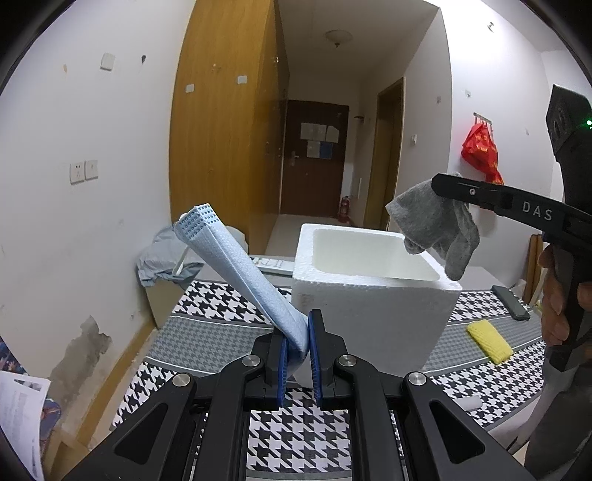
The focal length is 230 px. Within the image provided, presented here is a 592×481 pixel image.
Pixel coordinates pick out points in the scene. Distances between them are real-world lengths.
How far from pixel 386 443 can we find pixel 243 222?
1501 mm

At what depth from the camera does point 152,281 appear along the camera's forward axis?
1.020 metres

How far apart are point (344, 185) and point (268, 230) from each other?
6.282 ft

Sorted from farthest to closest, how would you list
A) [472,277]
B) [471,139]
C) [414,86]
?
[414,86]
[471,139]
[472,277]

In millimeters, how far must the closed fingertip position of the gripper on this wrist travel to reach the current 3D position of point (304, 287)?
61

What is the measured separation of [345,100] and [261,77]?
8.814 ft

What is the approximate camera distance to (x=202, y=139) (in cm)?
122.5

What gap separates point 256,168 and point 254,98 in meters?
0.526

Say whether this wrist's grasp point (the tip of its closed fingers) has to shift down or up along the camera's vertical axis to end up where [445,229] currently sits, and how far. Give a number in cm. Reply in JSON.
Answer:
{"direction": "up", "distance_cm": 5.9}

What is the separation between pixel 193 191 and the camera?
1.370m

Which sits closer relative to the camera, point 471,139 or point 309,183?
point 471,139

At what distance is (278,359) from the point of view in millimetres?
81

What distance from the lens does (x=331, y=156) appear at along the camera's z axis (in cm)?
357.9

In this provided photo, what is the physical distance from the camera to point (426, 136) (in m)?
1.388

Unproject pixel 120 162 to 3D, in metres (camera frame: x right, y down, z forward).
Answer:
(-0.878, -0.472, 0.803)

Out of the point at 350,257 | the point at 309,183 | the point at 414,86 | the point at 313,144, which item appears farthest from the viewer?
the point at 309,183

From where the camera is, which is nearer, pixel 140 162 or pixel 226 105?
pixel 140 162

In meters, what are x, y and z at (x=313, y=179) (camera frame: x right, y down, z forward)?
(0.280, -1.337, 3.751)

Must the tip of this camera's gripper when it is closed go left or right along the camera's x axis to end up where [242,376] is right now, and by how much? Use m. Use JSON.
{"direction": "left", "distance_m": 0.019}

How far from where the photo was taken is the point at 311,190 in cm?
383.2

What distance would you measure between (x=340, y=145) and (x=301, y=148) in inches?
26.39

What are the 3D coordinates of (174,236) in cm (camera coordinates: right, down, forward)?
(-77.6, -13.2, 128.8)

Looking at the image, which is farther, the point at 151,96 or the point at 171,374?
the point at 151,96

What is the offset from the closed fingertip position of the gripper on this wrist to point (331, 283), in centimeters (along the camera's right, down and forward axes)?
(2.8, -1.3, 5.8)

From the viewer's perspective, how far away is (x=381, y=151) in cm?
250.4

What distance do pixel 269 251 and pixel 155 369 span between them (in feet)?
7.456

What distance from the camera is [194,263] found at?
1040mm
